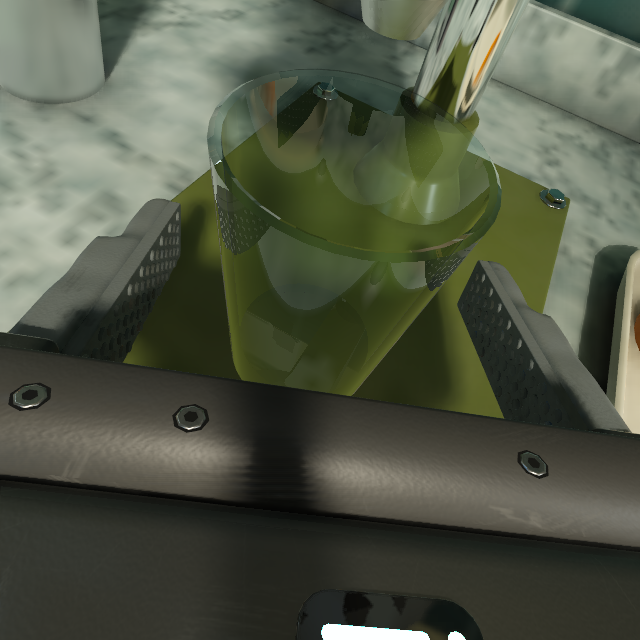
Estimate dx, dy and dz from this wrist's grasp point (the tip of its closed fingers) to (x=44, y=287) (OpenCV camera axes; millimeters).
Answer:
(-125, 8, 40)

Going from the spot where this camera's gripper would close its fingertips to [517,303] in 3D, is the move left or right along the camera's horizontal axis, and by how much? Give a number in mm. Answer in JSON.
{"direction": "right", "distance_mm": 56}

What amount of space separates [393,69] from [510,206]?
0.602 ft

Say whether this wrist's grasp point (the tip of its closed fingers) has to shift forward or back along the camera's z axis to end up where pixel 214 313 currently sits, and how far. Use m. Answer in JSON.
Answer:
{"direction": "forward", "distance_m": 0.033}

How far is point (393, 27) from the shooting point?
80mm

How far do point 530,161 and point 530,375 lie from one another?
0.273 metres

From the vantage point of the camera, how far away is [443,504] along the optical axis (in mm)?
57

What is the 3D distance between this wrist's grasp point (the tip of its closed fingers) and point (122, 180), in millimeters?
150

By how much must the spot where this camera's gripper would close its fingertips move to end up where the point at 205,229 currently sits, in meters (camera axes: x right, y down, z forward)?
(-0.058, -0.022, 0.058)

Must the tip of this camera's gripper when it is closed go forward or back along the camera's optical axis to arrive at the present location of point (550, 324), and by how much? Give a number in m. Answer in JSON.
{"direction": "back", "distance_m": 0.027}

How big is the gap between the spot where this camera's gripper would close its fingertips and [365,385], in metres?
0.058

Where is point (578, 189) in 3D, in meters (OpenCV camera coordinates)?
(0.188, -0.095, 0.316)

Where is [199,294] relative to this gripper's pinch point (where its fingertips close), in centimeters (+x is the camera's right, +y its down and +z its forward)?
(-5.5, 1.1, 3.7)

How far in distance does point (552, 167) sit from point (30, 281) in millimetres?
345

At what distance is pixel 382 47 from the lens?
1.269ft

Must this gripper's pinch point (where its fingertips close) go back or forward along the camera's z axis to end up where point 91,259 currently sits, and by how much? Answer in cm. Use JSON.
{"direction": "back", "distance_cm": 4.7}

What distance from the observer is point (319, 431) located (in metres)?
0.062

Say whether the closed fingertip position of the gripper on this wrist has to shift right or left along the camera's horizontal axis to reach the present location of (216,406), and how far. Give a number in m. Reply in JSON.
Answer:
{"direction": "left", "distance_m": 0.018}

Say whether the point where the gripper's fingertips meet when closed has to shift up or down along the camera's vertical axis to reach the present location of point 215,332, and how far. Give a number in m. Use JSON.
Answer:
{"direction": "down", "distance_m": 0.027}

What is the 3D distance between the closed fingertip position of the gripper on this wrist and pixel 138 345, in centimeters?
8.2
